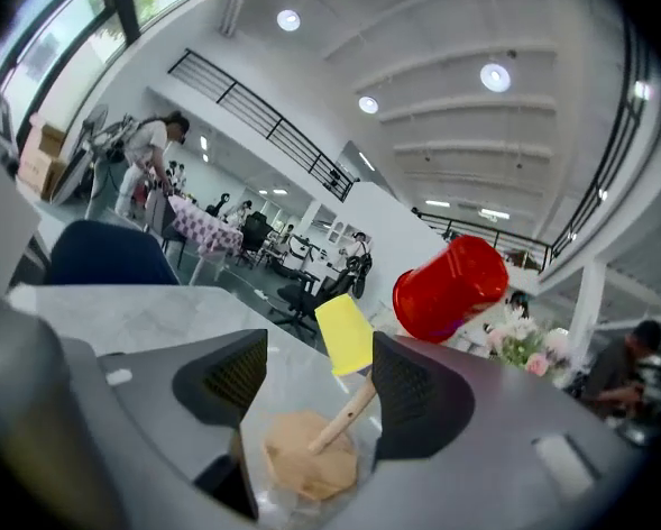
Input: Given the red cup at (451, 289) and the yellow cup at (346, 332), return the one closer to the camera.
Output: That would be the red cup.
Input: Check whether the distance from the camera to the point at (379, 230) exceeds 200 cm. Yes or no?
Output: Yes
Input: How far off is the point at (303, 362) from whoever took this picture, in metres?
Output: Somewhere near 0.432 m.
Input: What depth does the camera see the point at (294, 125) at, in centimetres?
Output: It's roughly 366.9 cm from the lens.
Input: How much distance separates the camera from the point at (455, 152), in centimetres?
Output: The camera is 432.5 cm from the point at (455, 152).
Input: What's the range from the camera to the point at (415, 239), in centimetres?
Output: Somewhere near 344.7 cm.
